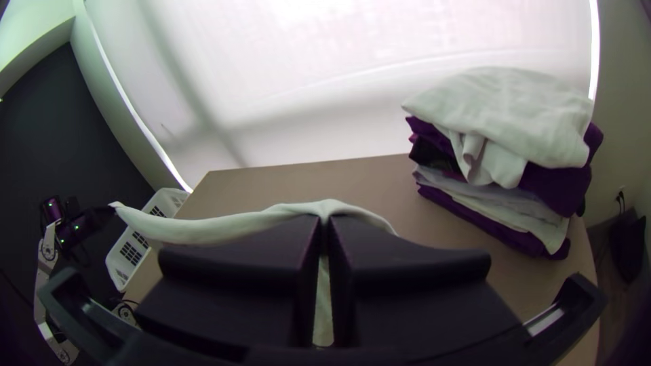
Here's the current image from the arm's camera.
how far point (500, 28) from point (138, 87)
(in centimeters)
138.4

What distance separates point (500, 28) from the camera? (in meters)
0.379

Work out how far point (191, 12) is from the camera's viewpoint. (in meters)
0.541

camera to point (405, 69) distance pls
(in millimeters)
528

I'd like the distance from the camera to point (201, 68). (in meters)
0.673

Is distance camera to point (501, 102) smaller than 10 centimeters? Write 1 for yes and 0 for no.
0

